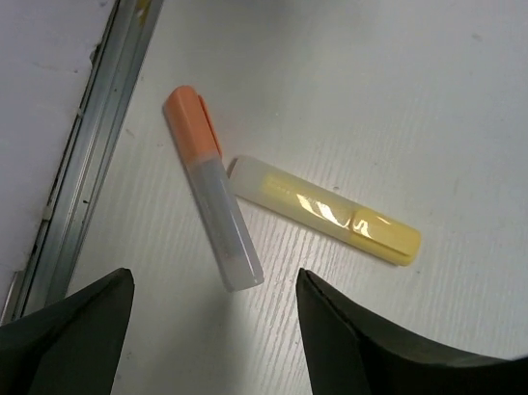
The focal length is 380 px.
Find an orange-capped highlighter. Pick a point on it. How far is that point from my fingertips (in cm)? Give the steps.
Where the fingertips would meet: at (213, 279), depth ≈ 14.9 cm
Orange-capped highlighter: at (187, 118), depth ≈ 20.7 cm
Ahead = object depth - fingertip depth = 20.7 - 14.9 = 5.8 cm
Right of the fingertips ≈ -1.7 cm
Down from the fingertips ≈ -8.2 cm
Total distance = sqrt(ahead^2 + right^2 + down^2) = sqrt(5.8^2 + (-1.7)^2 + (-8.2)^2) = 10.2 cm
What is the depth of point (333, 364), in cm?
10.1
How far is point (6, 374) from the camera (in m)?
0.066
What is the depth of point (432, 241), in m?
0.231
